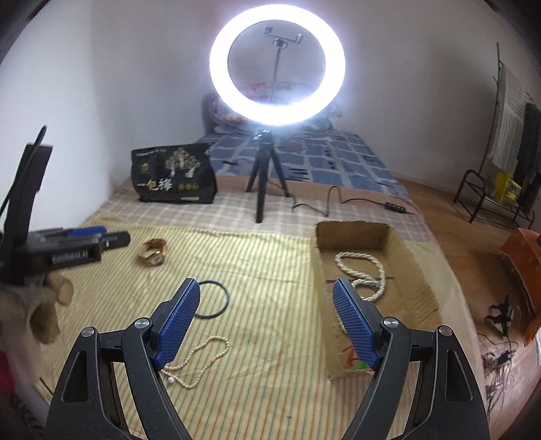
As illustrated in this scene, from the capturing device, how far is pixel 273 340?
254mm

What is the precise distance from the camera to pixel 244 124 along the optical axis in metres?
1.083

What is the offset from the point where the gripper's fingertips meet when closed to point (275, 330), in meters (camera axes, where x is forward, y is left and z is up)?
(0.137, -0.012, -0.111)

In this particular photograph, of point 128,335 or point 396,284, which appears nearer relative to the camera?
point 128,335

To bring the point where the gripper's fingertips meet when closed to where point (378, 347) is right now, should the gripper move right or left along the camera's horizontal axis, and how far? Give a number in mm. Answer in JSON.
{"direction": "right", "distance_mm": 43}

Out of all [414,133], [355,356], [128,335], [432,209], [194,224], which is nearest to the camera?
[128,335]

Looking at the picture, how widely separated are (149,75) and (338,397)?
3.320 ft

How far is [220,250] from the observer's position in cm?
38.5

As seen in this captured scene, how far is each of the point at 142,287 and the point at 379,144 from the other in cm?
181.0

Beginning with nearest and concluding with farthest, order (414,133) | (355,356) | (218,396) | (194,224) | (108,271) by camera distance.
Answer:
(218,396) → (355,356) → (108,271) → (194,224) → (414,133)

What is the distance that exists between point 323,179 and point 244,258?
45.0 cm

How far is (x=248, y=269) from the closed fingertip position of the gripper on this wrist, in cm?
23.2

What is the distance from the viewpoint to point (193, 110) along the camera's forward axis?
94.6cm

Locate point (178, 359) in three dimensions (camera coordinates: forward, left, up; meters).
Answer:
(0.220, 0.119, -0.182)

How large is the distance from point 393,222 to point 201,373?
53.7 centimetres

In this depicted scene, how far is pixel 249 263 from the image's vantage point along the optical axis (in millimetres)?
364

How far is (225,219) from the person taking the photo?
0.463 meters

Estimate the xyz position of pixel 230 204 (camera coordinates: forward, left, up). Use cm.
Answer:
(51.5, 8.9, 5.1)

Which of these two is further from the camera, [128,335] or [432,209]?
[432,209]

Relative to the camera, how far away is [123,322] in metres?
0.247

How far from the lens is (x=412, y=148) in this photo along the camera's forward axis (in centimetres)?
139.0

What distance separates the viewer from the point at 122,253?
1.169 feet

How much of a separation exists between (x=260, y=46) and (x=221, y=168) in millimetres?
1164

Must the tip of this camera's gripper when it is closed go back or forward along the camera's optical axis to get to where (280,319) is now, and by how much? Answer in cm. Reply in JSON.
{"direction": "forward", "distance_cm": 15.1}

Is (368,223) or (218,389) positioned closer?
(218,389)

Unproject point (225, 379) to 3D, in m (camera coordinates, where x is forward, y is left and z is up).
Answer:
(0.208, 0.052, -0.195)

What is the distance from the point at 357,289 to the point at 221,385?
25.6cm
